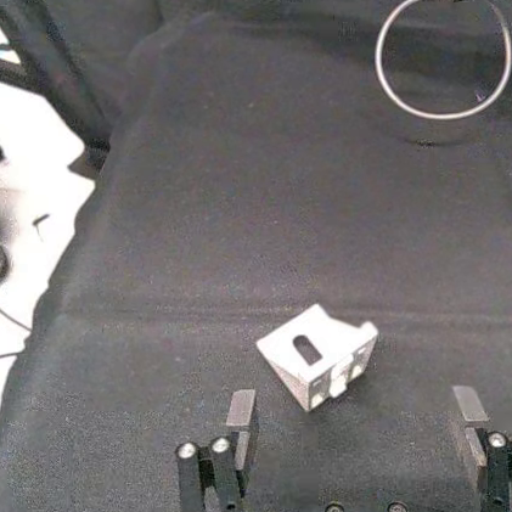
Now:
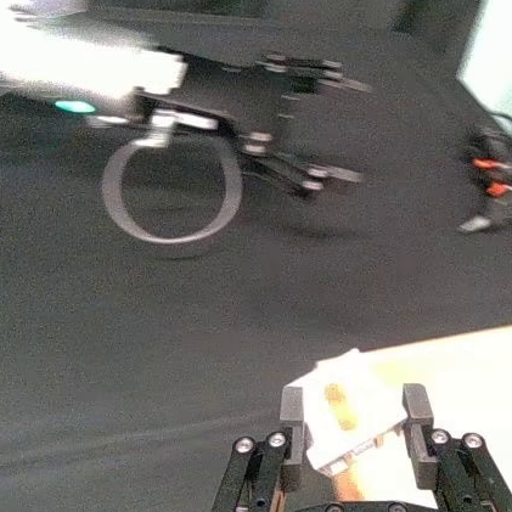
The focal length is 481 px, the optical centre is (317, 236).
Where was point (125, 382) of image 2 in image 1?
[377, 258]
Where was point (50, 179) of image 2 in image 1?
[296, 53]
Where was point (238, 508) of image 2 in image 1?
on the gripper
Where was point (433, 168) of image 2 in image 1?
out of view
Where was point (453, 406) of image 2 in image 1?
out of view
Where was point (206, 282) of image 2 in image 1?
[458, 172]
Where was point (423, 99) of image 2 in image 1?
out of view
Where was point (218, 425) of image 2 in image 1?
[476, 320]
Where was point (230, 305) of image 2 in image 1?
[485, 200]
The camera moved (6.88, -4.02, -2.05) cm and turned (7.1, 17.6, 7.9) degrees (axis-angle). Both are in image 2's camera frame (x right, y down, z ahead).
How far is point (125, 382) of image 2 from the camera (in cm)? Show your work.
Match in image 1: (377, 258)
Lens distortion: small
Corrected for the turn = (377, 258) rotated by (-7.1, -17.6, -7.9) degrees = (235, 321)
Disparity in x = 235 - 125 = 110 px
Pixels from centre = 235 - 317 = -82 px
Depth = (focal length * move right - pixels from centre * move ahead) / disparity = (481 * 6.88 - (-82) * (-2.05)) / 110 = (3309.28 - 168.1) / 110 = 3141.18 / 110 = 28.6 cm
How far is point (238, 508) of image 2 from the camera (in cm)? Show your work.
Match in image 1: it moves with the camera, so can't triangulate
Estimated depth: about 14.0 cm
